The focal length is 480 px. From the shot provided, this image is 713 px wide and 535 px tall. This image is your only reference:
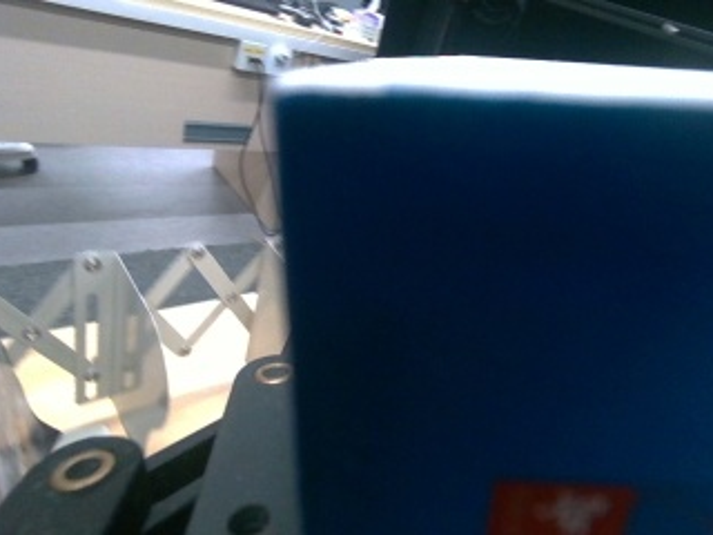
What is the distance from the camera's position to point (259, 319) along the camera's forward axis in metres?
0.423

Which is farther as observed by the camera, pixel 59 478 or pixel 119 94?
pixel 119 94

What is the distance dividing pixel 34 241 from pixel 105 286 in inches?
55.88

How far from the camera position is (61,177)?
182.0cm

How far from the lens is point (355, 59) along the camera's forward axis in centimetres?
167.6

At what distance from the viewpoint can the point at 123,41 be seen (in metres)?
1.273

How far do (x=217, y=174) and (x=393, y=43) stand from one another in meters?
1.068

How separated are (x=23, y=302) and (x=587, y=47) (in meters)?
1.584

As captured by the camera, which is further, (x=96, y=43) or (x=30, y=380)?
(x=96, y=43)

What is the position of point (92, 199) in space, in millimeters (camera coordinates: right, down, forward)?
(-932, -241, 1762)

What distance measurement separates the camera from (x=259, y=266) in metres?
0.405

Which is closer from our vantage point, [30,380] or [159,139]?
[30,380]

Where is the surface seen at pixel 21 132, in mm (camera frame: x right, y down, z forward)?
(-856, -346, 1282)

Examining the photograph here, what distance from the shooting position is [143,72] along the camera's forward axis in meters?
1.346

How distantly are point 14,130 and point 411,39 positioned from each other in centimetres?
110.0

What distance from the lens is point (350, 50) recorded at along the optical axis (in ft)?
5.394

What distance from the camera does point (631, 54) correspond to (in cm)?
107.6
